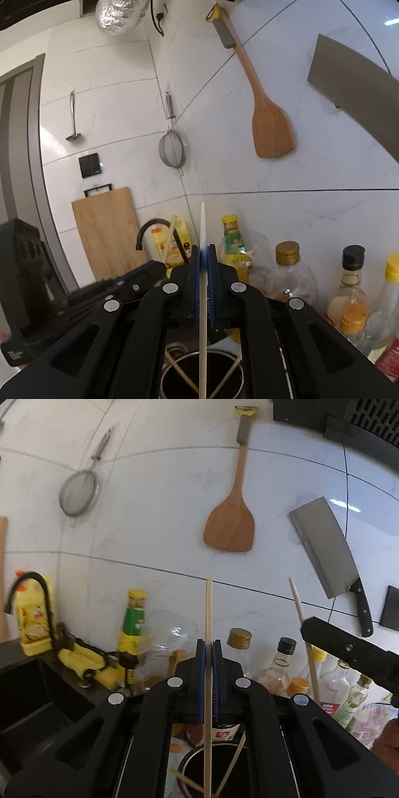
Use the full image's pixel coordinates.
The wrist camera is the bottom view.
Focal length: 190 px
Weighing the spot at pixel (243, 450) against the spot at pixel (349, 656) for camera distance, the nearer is the spot at pixel (349, 656).
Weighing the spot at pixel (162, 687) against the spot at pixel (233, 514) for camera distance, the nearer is the spot at pixel (162, 687).
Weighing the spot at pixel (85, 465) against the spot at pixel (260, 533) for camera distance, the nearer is the spot at pixel (260, 533).
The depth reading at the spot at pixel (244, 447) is 29.5 cm.
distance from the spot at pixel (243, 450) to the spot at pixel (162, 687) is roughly 42.4 cm
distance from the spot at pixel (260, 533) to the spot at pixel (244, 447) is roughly 19.9 cm
